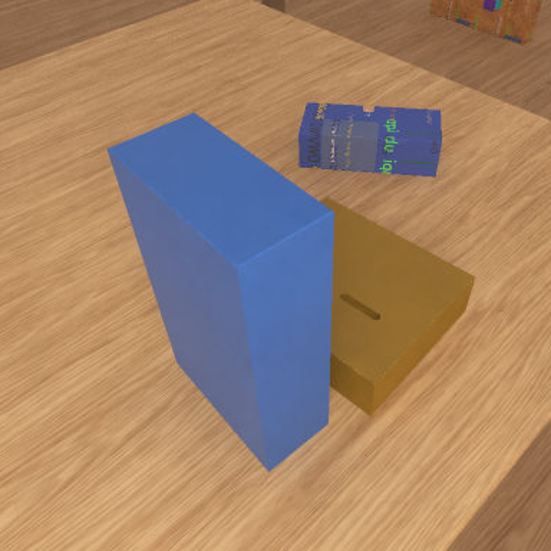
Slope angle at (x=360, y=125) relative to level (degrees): 0
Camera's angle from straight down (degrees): 44
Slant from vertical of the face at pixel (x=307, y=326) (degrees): 0
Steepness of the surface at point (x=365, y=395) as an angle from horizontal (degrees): 90
